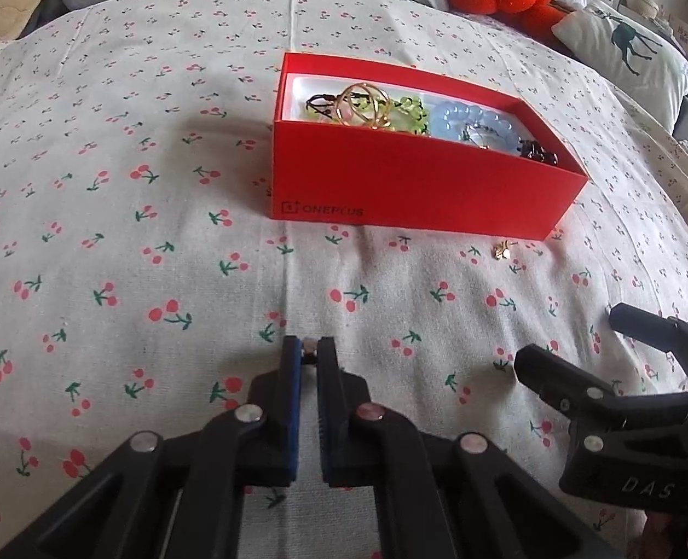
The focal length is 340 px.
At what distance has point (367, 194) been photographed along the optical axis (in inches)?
6.15

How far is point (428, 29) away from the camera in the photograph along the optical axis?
34.6cm

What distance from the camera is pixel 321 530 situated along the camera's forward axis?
0.089 metres

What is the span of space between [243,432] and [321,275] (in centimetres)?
9.1

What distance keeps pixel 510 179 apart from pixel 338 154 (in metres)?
0.089

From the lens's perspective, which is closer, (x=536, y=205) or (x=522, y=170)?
(x=522, y=170)

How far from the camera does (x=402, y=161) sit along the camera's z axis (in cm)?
14.1

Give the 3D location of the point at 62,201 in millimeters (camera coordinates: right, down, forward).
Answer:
(-157, -43, 136)

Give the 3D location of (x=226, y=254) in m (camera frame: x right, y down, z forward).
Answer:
(-0.052, -0.011, 0.142)

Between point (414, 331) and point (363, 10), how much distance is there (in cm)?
40.9

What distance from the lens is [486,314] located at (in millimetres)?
155

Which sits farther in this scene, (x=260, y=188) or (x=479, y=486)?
(x=260, y=188)

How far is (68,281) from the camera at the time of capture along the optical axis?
0.116 m

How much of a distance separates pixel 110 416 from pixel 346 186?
0.140 meters

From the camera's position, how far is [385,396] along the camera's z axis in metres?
0.124

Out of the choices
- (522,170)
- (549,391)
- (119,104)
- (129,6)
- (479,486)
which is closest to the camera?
(479,486)

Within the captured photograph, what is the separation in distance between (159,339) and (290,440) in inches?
3.10

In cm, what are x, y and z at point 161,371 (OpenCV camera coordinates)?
(-6.8, 3.6, 11.1)

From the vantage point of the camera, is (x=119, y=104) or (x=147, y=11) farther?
(x=147, y=11)

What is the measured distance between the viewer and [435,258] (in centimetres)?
16.8

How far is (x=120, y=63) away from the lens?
8.87 inches

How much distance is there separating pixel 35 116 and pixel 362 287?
0.323m

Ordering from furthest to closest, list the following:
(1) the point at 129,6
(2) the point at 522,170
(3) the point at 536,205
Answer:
(1) the point at 129,6
(3) the point at 536,205
(2) the point at 522,170
